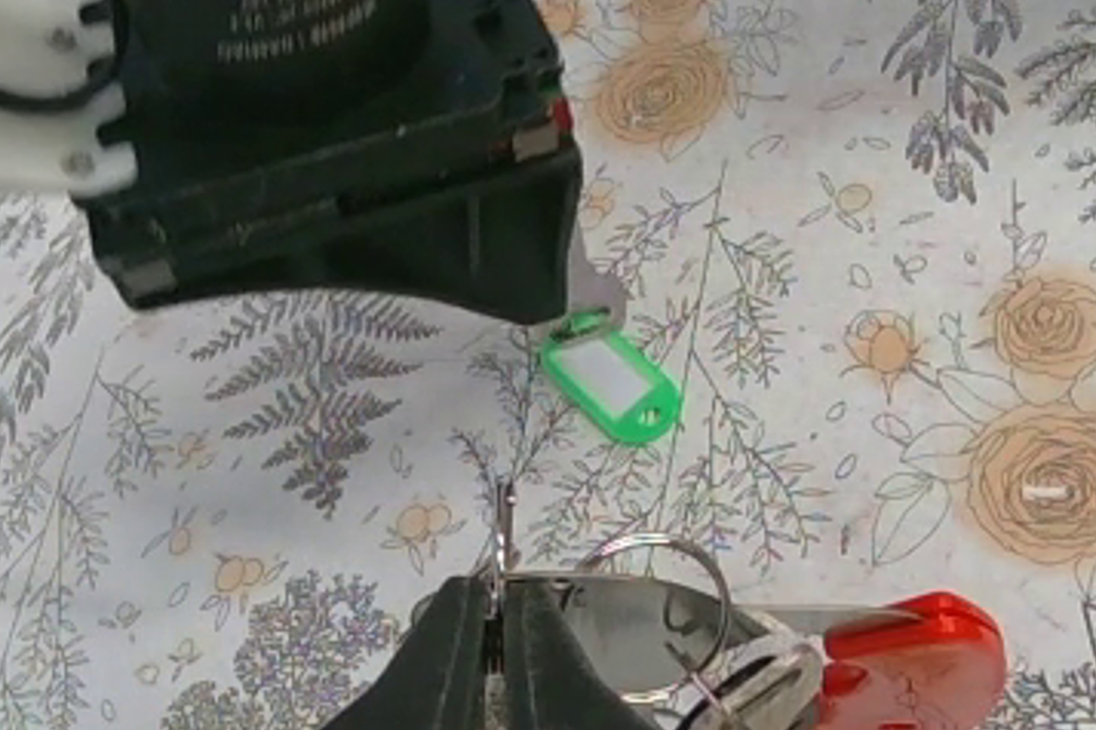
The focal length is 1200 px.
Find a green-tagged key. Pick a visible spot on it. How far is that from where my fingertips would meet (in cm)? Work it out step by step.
Where the fingertips would meet: at (489, 600), depth ≈ 14.9 cm
Green-tagged key: at (590, 360), depth ≈ 33.2 cm
Ahead = object depth - fingertip depth = 33.2 - 14.9 = 18.3 cm
Right of the fingertips ≈ 2.3 cm
Down from the fingertips ≈ -4.4 cm
Total distance = √(ahead² + right² + down²) = √(18.3² + 2.3² + (-4.4)²) = 19.0 cm
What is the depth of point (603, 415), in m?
0.323
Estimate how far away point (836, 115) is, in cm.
33.6
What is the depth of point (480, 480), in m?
0.330
